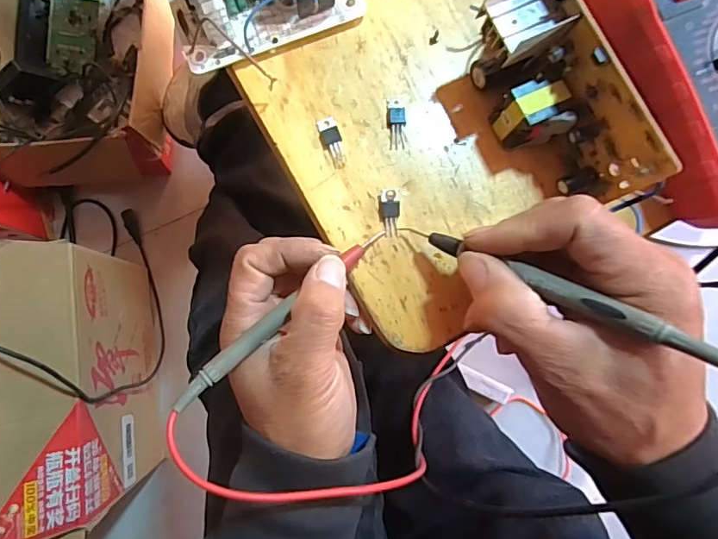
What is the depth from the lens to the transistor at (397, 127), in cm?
29.1
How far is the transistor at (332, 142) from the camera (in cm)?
29.2
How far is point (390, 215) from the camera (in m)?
0.28
